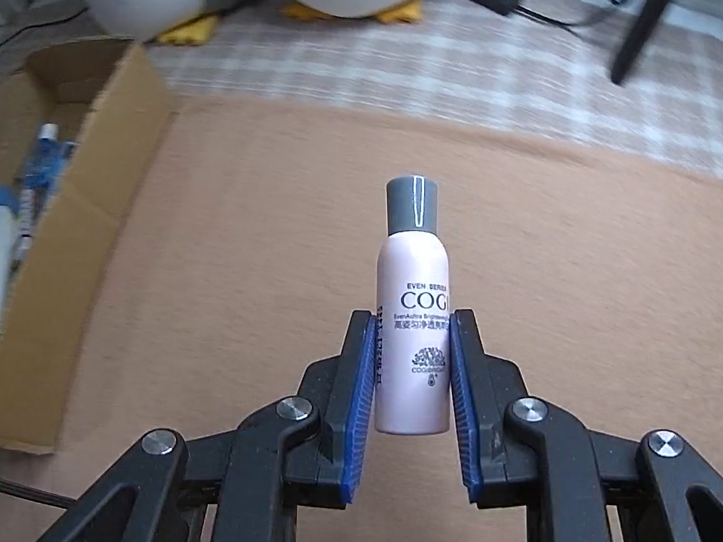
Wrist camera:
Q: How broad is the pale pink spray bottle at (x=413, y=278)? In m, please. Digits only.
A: 0.020
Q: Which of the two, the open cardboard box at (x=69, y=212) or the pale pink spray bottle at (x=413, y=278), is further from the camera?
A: open cardboard box
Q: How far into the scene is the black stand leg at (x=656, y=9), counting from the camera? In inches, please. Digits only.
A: 8.7
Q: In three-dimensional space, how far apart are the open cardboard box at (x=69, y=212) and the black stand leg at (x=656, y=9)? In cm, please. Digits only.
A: 35.3
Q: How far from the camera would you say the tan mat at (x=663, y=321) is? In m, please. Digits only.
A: 0.190
